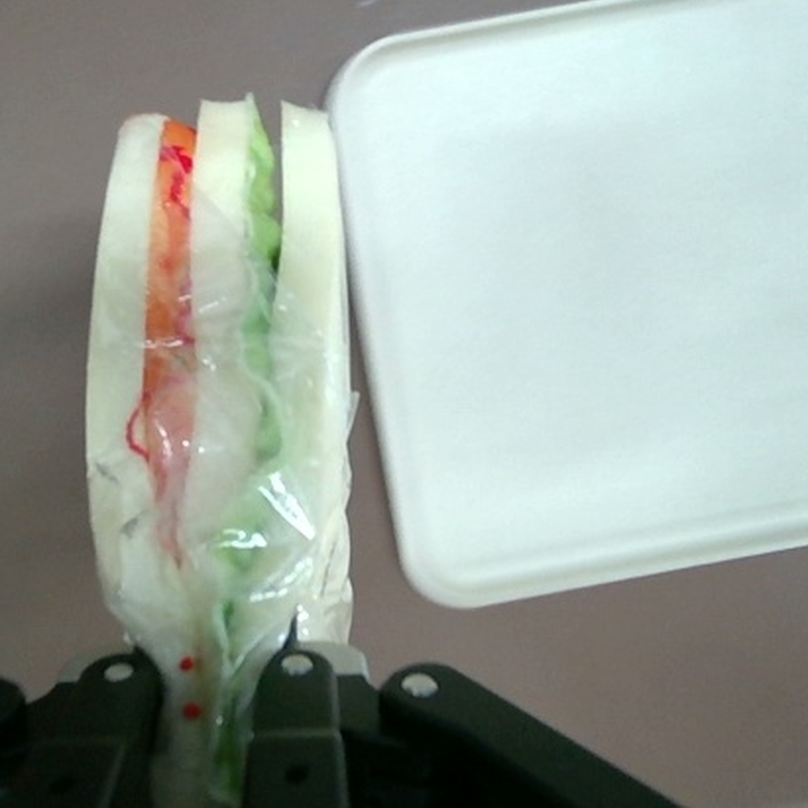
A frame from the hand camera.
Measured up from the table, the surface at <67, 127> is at 0.0in.
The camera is 13.5in above the table.
